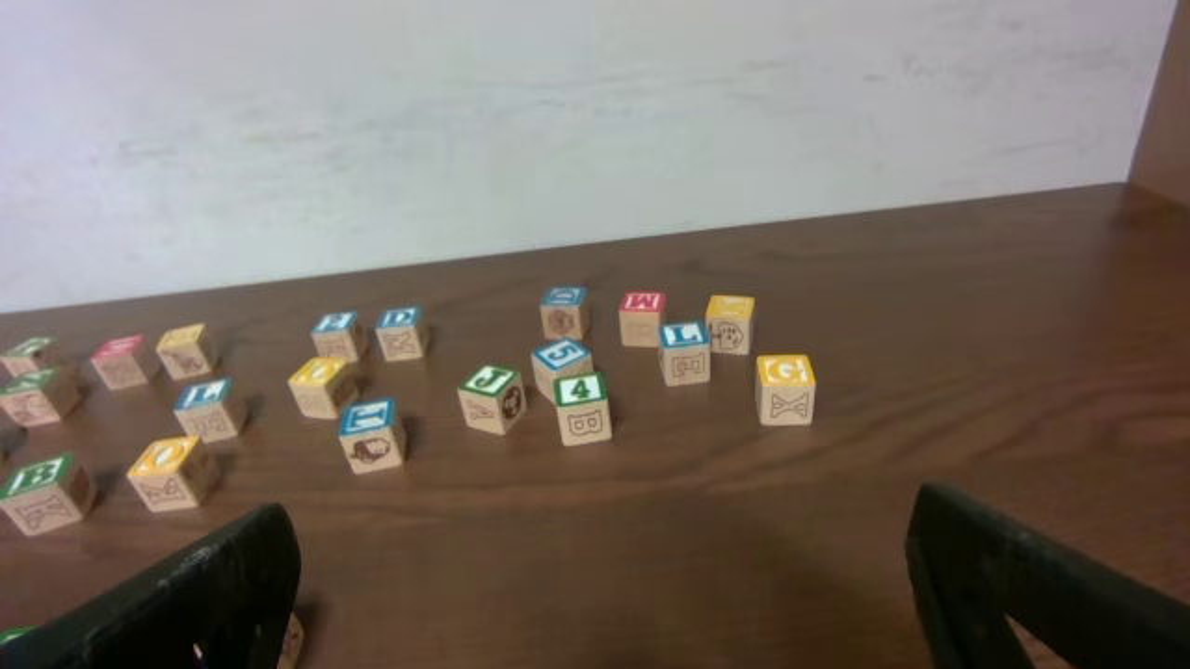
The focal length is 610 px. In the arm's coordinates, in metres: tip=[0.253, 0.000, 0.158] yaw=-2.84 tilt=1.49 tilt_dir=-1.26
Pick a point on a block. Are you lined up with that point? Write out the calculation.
Block: at (47, 493)
Where the gripper would land if it went straight down: below the picture
Gap right in the picture: about -0.326 m
Gap up in the picture: about 0.182 m
Picture right, in the arm's axes = (cos(yaw), sin(yaw)) = (cos(-2.84), sin(-2.84)) = (-0.955, -0.297)
Picture up, in the arm's axes = (-sin(yaw), cos(yaw)) = (0.297, -0.955)
Move = gap right * picture right + gap up * picture up = -0.326 * (-0.955, -0.297) + 0.182 * (0.297, -0.955) = (0.365, -0.077) m
Goal = tip + move = (0.253, 0.000) + (0.365, -0.077) = (0.618, -0.077) m
Length of the move = sqrt(0.365^2 + (-0.077)^2) = 0.373 m
Lined up (within 0.02 m)? 0.373 >= 0.02, so no
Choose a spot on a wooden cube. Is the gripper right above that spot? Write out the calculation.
Wooden cube: at (175, 471)
Where the gripper would land if it went straight down: below the picture
Gap right in the picture: about -0.252 m
Gap up in the picture: about 0.188 m
Picture right, in the arm's axes = (cos(yaw), sin(yaw)) = (cos(-2.84), sin(-2.84)) = (-0.955, -0.297)
Picture up, in the arm's axes = (-sin(yaw), cos(yaw)) = (0.297, -0.955)
Move = gap right * picture right + gap up * picture up = -0.252 * (-0.955, -0.297) + 0.188 * (0.297, -0.955) = (0.296, -0.105) m
Goal = tip + move = (0.253, 0.000) + (0.296, -0.105) = (0.549, -0.105) m
Length of the move = sqrt(0.296^2 + (-0.105)^2) = 0.314 m
Lined up (within 0.02 m)? 0.314 >= 0.02, so no
